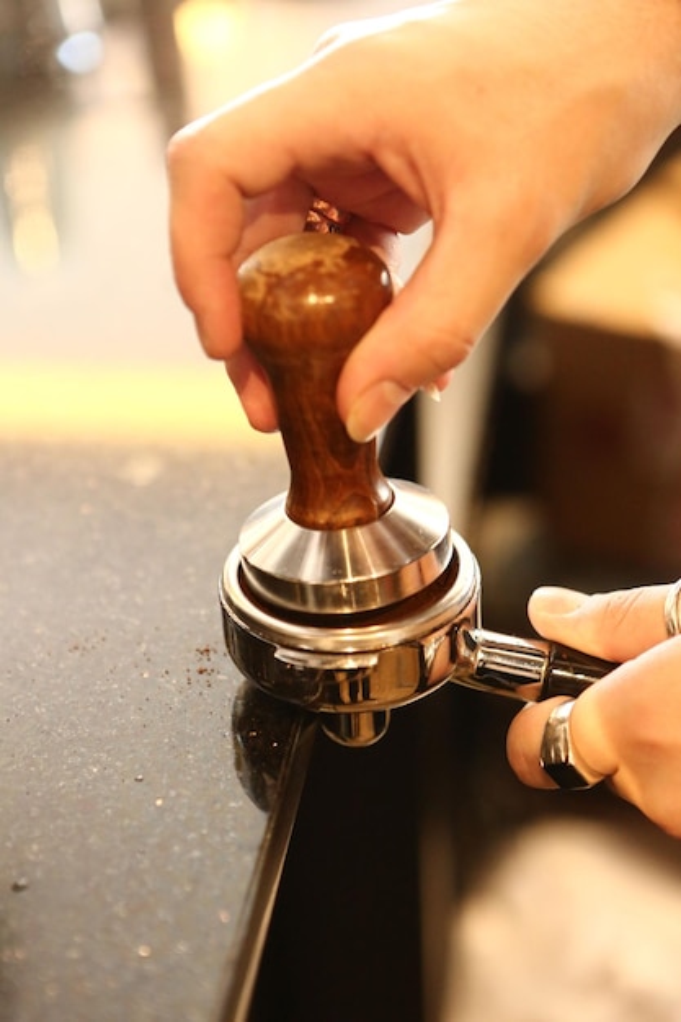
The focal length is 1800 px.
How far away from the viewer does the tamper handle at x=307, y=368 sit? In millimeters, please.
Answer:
approx. 447 mm
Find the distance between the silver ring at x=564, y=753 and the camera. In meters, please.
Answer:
approx. 0.483 m
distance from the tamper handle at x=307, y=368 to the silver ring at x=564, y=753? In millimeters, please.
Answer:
approx. 127 mm
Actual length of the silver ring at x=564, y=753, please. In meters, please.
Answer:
approx. 0.023 m
